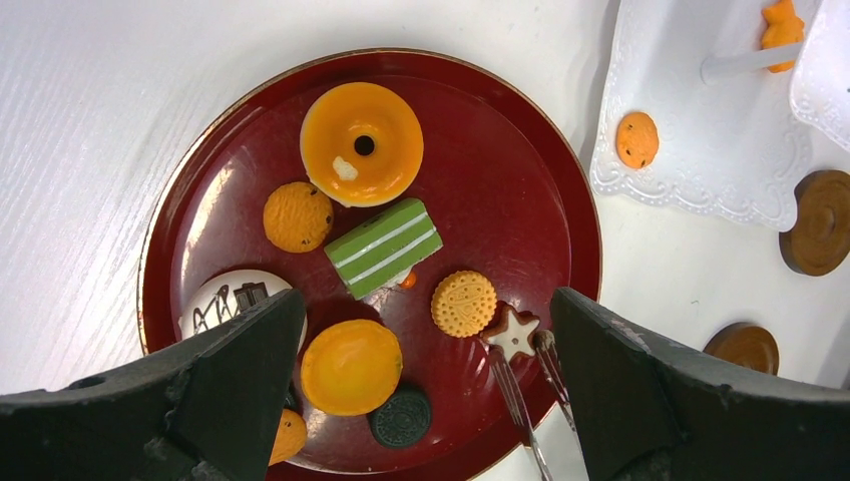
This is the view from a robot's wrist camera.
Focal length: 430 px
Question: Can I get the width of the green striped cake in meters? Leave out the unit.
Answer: 0.038

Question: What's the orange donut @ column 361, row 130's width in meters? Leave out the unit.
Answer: 0.069

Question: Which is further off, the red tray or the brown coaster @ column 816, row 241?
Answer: brown coaster

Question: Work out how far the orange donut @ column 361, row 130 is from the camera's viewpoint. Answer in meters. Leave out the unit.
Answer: 0.242

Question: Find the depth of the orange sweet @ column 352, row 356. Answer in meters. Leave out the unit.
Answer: 0.264

